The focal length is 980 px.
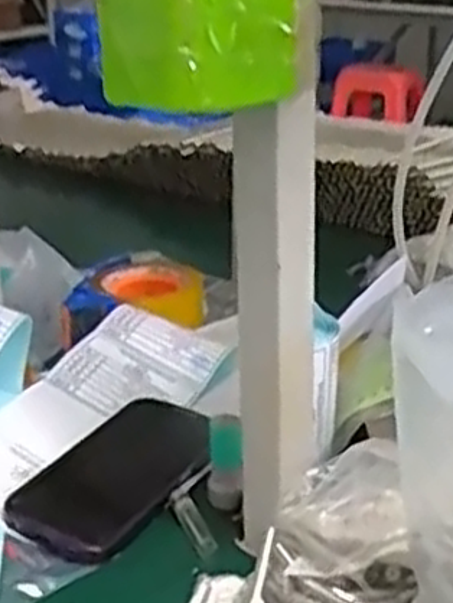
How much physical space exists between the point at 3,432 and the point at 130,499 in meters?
0.105

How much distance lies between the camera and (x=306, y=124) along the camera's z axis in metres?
0.484

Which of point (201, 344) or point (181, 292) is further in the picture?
point (181, 292)

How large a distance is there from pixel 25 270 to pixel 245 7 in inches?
18.65

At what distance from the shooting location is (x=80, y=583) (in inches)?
22.76

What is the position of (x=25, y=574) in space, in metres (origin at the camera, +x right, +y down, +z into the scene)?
(-0.118, 0.161, 0.579)

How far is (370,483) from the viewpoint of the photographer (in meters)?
0.520

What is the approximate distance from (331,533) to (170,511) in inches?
5.90

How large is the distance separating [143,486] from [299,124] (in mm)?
301

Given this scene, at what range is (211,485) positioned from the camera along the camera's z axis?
2.145 feet

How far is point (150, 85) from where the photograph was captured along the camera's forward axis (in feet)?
1.421

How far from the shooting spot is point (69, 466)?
0.664 metres

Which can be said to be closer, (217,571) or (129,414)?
(217,571)

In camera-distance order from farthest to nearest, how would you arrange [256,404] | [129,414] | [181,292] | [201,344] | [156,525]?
[181,292] > [201,344] > [129,414] > [156,525] > [256,404]

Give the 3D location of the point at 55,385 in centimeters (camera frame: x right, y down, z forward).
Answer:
(-12.9, 6.4, 74.5)

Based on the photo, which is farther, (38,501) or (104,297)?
(104,297)

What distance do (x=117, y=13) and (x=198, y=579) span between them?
31.6cm

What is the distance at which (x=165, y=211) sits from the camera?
4.703ft

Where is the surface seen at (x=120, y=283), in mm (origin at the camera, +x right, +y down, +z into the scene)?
(-100, -17, 931)

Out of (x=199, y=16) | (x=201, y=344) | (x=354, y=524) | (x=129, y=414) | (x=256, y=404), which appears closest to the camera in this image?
(x=199, y=16)

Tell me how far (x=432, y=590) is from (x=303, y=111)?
0.232 meters

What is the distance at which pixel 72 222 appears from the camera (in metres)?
1.585

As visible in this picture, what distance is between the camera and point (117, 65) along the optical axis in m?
0.442
